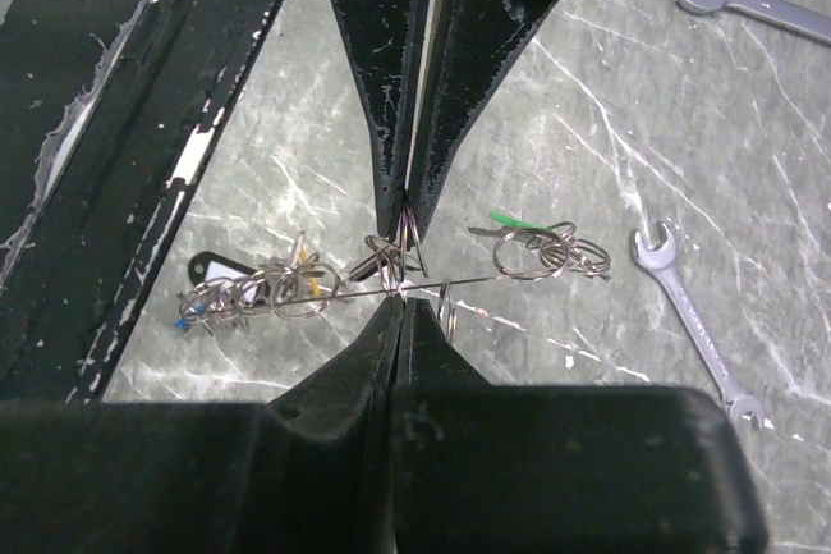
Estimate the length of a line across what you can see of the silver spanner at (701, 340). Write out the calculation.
Actual size ≈ 13.8 cm
Edges: (653, 247), (741, 417)
Apparent size = √((741 - 653)² + (417 - 247)²) = 191 px
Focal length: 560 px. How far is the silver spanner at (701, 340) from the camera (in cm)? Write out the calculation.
Depth = focal length · actual size / apparent size = 560 · 13.8 / 191 = 40.5 cm
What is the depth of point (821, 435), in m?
0.417
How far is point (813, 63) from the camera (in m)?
0.435
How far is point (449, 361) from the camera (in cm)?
9.8
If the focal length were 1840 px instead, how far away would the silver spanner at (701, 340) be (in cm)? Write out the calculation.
Depth = focal length · actual size / apparent size = 1840 · 13.8 / 191 = 132.9 cm
